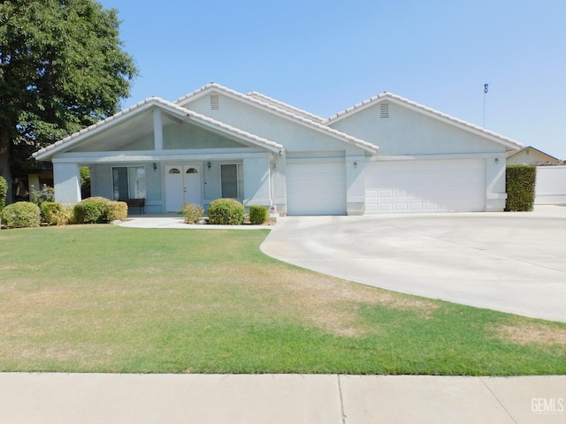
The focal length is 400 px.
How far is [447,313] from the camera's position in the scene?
15.6ft

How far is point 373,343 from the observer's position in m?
3.94

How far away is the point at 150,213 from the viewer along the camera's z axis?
64.3ft

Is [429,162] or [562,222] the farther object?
[429,162]

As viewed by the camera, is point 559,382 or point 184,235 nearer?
point 559,382

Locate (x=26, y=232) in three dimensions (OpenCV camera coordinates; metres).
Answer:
(-8.48, 0.69, 13.09)

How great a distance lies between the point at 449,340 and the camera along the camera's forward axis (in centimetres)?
395

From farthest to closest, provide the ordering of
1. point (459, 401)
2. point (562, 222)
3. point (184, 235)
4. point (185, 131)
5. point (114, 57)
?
point (114, 57), point (185, 131), point (562, 222), point (184, 235), point (459, 401)

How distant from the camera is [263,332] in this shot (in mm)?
4266

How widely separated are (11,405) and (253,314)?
8.25 feet

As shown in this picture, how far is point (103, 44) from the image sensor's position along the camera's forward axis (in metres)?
24.9

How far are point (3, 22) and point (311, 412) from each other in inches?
924

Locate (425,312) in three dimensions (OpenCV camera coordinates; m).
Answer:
(1.73, 1.22, 4.81)

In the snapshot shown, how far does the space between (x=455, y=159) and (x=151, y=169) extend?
14.7 metres

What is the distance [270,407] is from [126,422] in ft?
3.37

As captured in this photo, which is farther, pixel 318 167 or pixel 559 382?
pixel 318 167

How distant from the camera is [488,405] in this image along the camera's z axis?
2916 mm

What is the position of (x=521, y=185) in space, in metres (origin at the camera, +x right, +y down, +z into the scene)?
(11.16, -1.26, 18.56)

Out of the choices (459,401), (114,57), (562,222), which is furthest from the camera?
(114,57)

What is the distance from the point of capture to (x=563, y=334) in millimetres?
4062

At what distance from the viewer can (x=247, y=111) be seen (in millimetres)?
18828

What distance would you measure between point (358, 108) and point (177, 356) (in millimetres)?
17047

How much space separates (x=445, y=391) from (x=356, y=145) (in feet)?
49.7
